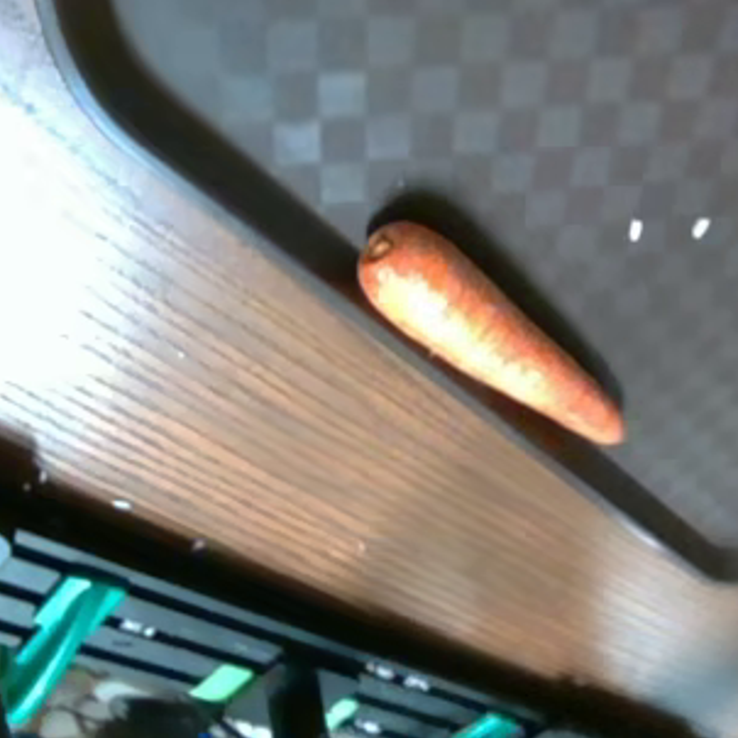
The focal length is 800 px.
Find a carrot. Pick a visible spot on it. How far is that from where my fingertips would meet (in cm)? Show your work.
Where the fingertips would meet: at (366, 713), depth ≈ 9.5 cm
Carrot: at (436, 296), depth ≈ 22.5 cm
Forward = object depth - fingertip depth = 22.5 - 9.5 = 13.0 cm
Right of the fingertips ≈ 1.8 cm
Down from the fingertips ≈ -7.2 cm
Total distance = √(forward² + right² + down²) = √(13.0² + 1.8² + (-7.2)²) = 15.0 cm
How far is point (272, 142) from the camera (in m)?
0.213
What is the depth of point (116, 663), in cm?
32.1
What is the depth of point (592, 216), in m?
0.249
